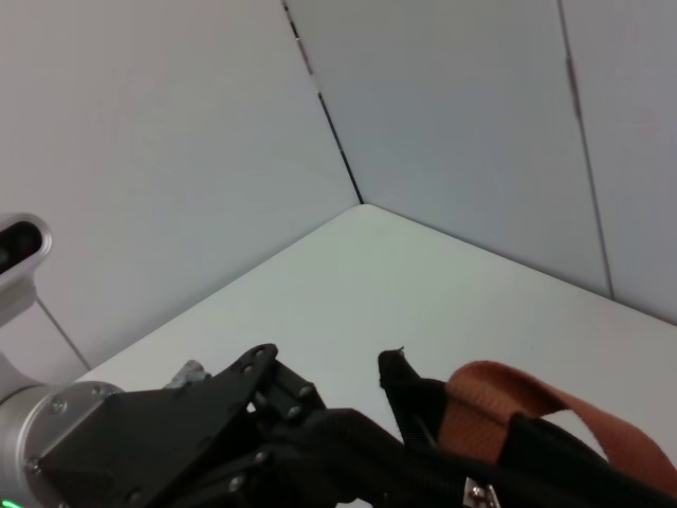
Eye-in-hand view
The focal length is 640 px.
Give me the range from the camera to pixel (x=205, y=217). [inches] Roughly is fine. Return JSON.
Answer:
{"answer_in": 32}
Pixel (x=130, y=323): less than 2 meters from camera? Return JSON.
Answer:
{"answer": true}
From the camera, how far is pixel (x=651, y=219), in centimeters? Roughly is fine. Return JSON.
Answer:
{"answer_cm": 49}
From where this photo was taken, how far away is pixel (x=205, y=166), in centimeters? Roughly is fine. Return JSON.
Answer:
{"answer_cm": 80}
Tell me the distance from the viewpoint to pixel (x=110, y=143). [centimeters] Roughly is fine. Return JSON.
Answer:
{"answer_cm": 74}
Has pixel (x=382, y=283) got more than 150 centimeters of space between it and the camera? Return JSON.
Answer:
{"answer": false}
